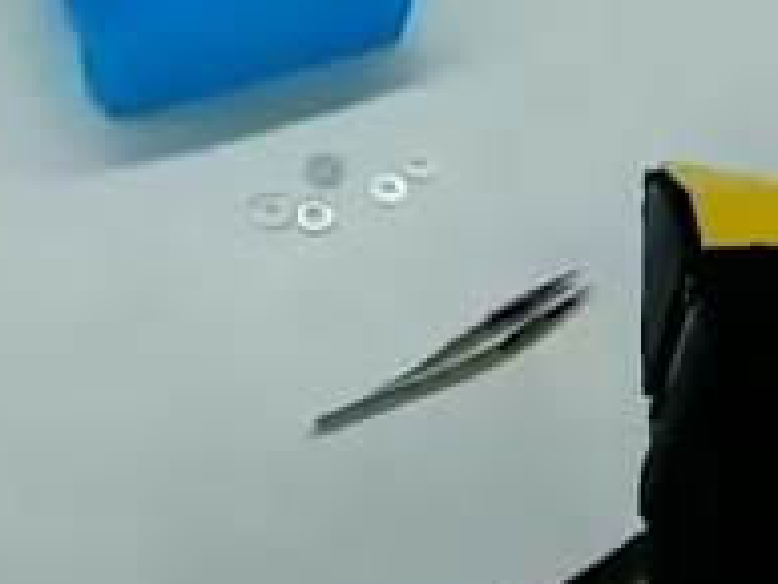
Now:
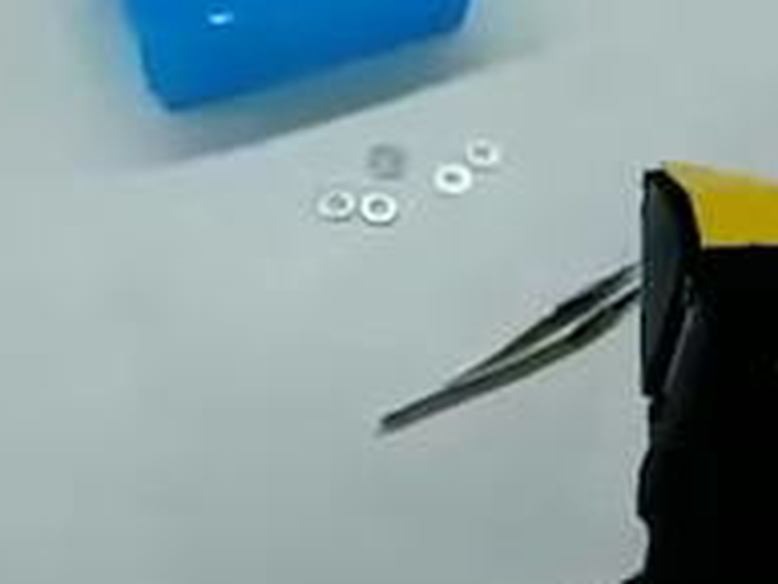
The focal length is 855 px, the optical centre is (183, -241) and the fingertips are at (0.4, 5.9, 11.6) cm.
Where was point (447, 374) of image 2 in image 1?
[380, 379]
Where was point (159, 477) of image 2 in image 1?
[100, 475]
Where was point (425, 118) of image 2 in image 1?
[362, 129]
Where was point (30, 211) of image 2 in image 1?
out of view
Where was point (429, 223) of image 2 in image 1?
[365, 232]
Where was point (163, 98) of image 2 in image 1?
[104, 106]
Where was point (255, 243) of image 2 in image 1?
[194, 249]
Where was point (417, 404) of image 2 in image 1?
[349, 408]
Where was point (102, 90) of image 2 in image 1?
[47, 99]
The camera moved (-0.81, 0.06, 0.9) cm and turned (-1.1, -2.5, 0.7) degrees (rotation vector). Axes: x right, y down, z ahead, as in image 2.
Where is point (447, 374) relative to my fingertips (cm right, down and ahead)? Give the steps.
In image 1: (380, 379)
Lens distortion: too large to triangulate
Estimated depth ≈ 22.5 cm
Right of the camera ≈ 9.0 cm
Down from the camera ≈ 20.9 cm
Offset = (right, down, depth) − fingertips = (9.0, 20.9, 22.5) − (0.4, 5.9, 11.6) = (8.6, 15.0, 10.9) cm
Would the fingertips close on that exact spot? no
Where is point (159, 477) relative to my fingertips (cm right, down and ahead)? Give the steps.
In image 1: (100, 475)
Lens distortion: too large to triangulate
Estimated depth ≈ 19.6 cm
Right of the camera ≈ -0.8 cm
Down from the camera ≈ 22.3 cm
Offset = (right, down, depth) − fingertips = (-0.8, 22.3, 19.6) − (0.4, 5.9, 11.6) = (-1.2, 16.4, 8.0) cm
Would the fingertips close on that exact spot? no
